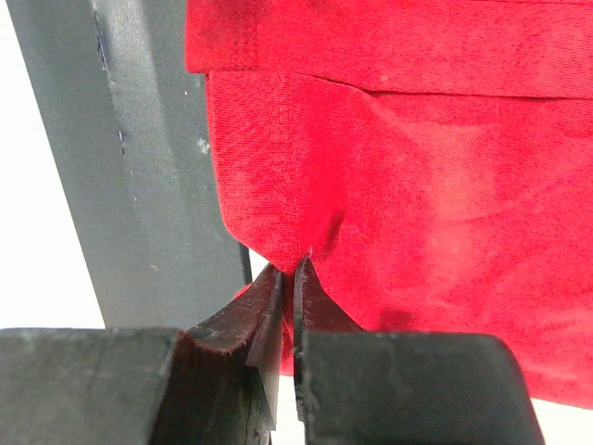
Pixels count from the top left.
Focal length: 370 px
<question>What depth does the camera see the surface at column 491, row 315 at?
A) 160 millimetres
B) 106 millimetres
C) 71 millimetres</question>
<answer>A) 160 millimetres</answer>
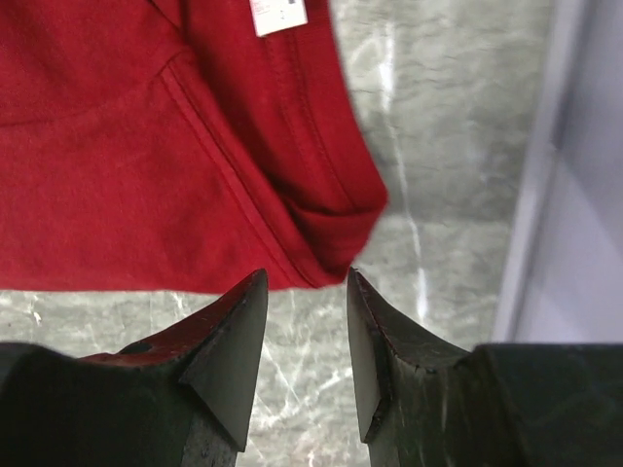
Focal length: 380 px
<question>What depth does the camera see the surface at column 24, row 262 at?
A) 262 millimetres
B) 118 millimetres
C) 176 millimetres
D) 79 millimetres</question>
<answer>C) 176 millimetres</answer>
